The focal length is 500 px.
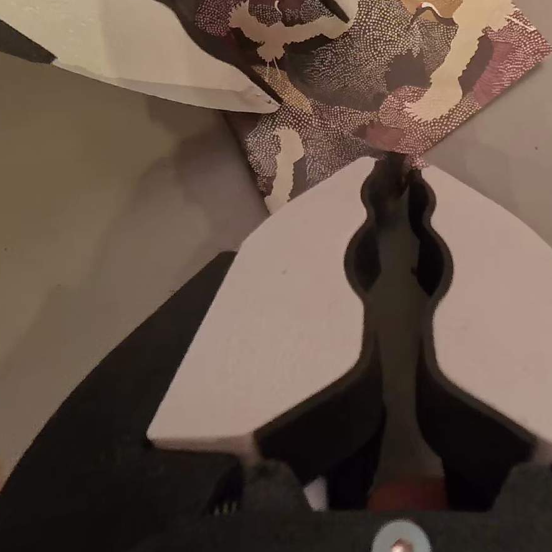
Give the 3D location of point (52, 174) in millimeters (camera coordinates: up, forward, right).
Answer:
(34, 173, -65)

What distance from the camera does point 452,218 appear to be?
0.316 feet

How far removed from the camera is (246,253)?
0.319 ft

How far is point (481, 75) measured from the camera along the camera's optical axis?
13.2cm

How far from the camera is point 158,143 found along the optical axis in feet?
0.54

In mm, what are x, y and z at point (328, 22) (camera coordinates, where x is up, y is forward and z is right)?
(79, 145, 17)

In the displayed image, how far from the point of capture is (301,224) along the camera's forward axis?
10.1 cm

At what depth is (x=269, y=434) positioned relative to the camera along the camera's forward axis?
0.07 metres

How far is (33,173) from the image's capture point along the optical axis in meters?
0.17

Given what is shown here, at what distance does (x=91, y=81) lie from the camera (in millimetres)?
169

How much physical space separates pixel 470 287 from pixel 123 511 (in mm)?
56

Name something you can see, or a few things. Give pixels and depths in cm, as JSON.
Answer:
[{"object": "paper", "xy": [423, 52], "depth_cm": 13.7}]
